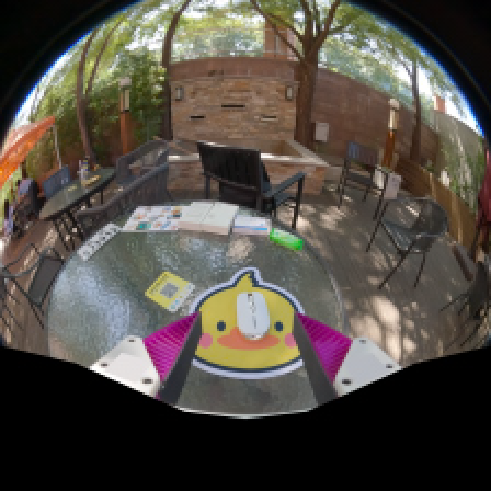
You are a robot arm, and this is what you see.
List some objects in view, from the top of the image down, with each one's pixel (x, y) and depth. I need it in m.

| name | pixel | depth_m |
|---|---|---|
| black outdoor chair | [152, 154] | 2.008 |
| black outdoor chair | [360, 165] | 3.218 |
| black outdoor chair | [242, 176] | 0.996 |
| black outdoor chair | [150, 189] | 0.860 |
| open book | [218, 218] | 0.553 |
| sticker sheet | [145, 218] | 0.589 |
| green package | [292, 242] | 0.498 |
| yellow QR code card | [169, 290] | 0.381 |
| white computer mouse | [253, 318] | 0.314 |
| yellow duck mouse pad | [222, 349] | 0.292 |

